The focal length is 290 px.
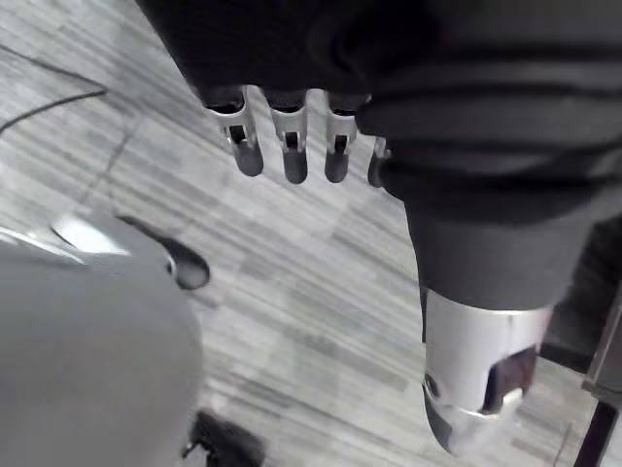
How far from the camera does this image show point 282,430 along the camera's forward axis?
2.095 feet

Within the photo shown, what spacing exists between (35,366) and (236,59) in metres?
0.195

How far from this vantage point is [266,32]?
67 mm

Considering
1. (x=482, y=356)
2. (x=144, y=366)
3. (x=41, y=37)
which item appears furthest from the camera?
(x=41, y=37)

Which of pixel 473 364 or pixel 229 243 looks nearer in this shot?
pixel 473 364

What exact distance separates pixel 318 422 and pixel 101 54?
85.6 centimetres

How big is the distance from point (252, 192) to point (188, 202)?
127mm

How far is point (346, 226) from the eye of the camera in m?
0.684

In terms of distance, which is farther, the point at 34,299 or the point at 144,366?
the point at 144,366

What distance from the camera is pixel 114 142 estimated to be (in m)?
0.562

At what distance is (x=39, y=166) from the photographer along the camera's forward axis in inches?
20.92

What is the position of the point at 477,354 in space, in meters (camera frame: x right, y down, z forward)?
(0.041, 0.029, 0.078)

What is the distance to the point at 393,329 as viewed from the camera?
71.1 centimetres

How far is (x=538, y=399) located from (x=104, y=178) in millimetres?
1122

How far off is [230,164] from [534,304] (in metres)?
0.622

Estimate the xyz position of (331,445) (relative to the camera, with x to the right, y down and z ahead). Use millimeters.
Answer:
(26, 447, 669)

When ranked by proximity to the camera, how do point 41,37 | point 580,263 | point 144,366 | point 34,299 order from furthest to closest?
1. point 580,263
2. point 41,37
3. point 144,366
4. point 34,299

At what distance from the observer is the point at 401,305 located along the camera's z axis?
71.9 centimetres

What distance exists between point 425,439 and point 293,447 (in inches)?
12.64

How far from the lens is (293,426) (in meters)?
0.645

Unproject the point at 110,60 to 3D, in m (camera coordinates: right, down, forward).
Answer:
(-0.395, -0.344, 0.563)

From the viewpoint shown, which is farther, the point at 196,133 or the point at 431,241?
the point at 196,133

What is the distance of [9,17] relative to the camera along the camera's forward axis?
521 mm
